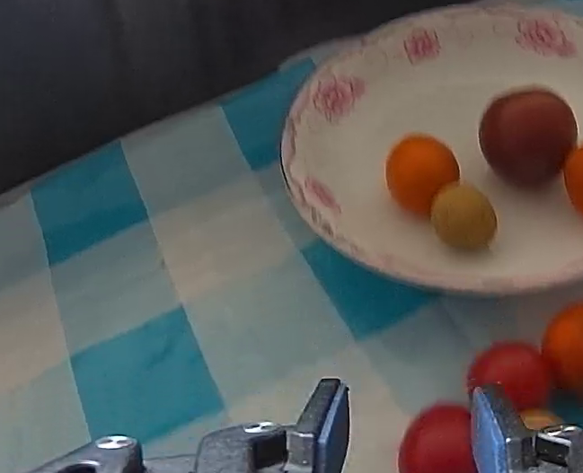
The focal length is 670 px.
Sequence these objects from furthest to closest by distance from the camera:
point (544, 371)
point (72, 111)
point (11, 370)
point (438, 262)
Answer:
point (72, 111) > point (11, 370) > point (438, 262) > point (544, 371)

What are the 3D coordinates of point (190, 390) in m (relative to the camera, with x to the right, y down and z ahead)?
(-0.039, 0.057, 0.246)

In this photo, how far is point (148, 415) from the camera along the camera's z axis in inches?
9.53

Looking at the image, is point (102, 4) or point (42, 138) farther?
point (42, 138)

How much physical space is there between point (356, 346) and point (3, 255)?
185mm

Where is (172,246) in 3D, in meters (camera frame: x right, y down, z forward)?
(-0.053, 0.004, 0.298)

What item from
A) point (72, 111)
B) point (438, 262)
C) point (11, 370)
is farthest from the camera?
point (72, 111)

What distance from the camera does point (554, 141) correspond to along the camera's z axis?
0.801ft

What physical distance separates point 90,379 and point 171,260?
64 millimetres

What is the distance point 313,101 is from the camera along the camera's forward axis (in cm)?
29.9

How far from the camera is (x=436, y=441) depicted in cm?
18.8

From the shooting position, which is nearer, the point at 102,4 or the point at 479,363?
the point at 479,363

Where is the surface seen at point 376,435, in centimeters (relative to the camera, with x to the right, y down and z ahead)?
(2.8, 6.7, 21.8)

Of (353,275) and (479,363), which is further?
(353,275)

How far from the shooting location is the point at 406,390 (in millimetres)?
227

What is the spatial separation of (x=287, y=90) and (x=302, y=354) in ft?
0.49

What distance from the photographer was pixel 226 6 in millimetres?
322

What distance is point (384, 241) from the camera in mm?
256

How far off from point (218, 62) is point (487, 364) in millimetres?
216

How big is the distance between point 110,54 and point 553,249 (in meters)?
0.23

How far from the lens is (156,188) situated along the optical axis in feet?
1.05

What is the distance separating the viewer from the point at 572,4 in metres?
0.34

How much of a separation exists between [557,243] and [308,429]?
0.546ft
